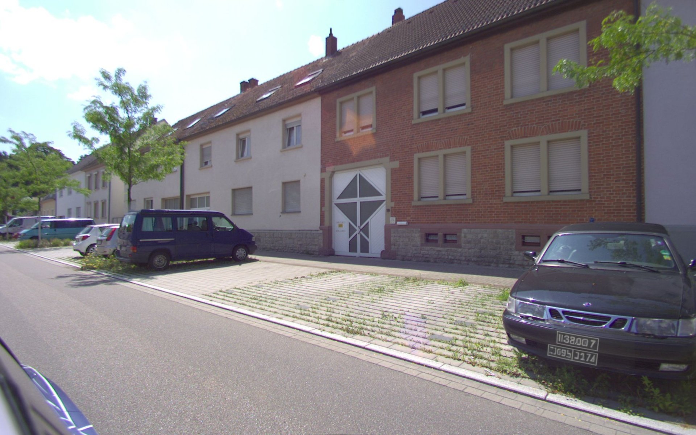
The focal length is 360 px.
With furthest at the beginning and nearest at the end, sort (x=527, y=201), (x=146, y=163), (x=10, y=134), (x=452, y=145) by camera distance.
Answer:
(x=10, y=134), (x=146, y=163), (x=452, y=145), (x=527, y=201)

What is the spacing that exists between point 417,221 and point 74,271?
11547 millimetres

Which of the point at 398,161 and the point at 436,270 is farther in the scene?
the point at 398,161

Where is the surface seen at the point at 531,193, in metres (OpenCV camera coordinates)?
(5.57, -0.64, 10.65)

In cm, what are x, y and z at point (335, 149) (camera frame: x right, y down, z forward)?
(-30, -281, 1564)

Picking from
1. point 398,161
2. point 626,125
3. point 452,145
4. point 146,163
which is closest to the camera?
point 626,125

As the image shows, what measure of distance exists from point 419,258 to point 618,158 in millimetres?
6278

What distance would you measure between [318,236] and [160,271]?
22.0ft

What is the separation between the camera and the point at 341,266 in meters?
11.7

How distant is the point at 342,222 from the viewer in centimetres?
1556

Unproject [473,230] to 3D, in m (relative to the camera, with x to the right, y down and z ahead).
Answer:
(4.16, 0.45, 11.48)

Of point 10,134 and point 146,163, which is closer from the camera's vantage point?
point 146,163

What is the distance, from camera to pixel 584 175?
31.7 feet

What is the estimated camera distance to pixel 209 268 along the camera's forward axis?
1163cm

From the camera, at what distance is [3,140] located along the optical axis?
23.1 m

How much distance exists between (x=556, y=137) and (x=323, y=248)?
9.57 m

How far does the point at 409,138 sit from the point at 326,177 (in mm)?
4342

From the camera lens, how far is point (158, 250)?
11.8 meters

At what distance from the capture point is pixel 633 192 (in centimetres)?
897

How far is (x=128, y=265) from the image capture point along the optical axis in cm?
1235

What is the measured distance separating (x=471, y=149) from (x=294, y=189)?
8854 mm

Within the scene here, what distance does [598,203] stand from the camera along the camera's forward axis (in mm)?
9458

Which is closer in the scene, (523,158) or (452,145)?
(523,158)
